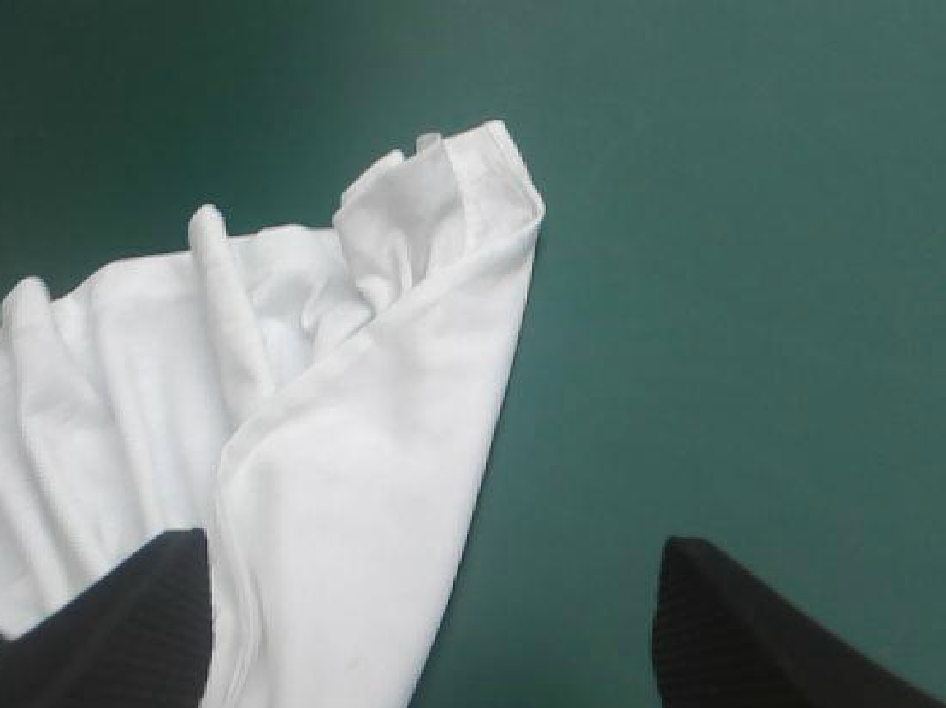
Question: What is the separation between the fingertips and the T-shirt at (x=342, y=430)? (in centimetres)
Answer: 18.4

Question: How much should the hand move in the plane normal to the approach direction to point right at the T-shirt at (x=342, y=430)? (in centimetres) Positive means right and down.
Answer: -3.1, 5.4

